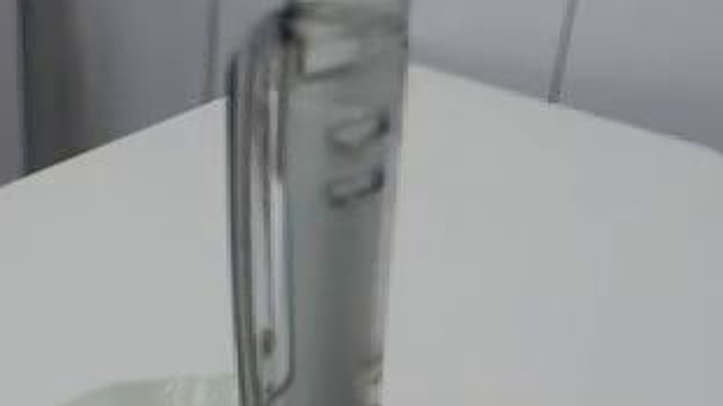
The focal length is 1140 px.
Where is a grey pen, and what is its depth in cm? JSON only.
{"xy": [323, 66], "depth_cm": 9.6}
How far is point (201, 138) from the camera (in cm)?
99.5
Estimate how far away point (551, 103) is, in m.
1.117
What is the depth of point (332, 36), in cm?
9.5
